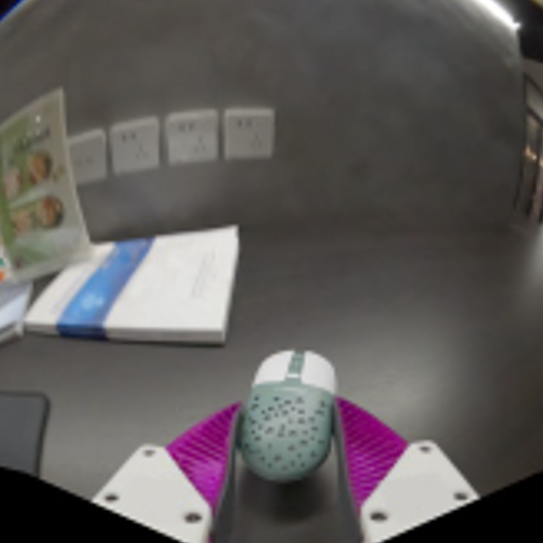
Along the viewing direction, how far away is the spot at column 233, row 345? 29.9 cm
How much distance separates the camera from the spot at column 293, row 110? 47.5 cm
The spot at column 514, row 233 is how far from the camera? 72.8 cm
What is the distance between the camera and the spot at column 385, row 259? 48.3 cm
